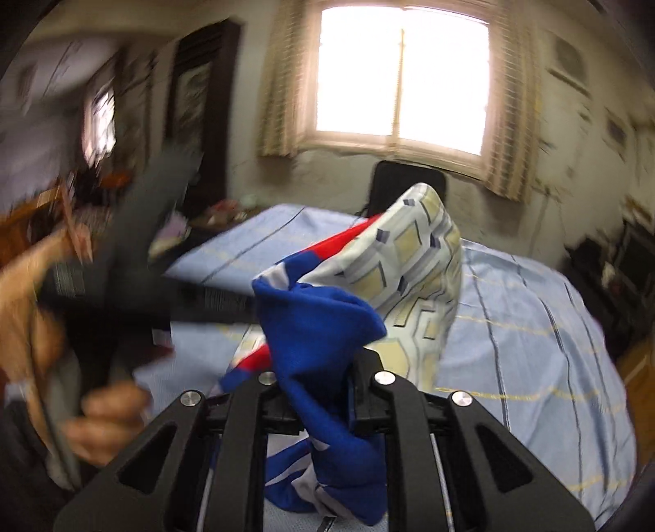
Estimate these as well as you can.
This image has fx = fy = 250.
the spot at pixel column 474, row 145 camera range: 44.3 inches
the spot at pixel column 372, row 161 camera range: 51.6 inches
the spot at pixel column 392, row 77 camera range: 42.6 inches
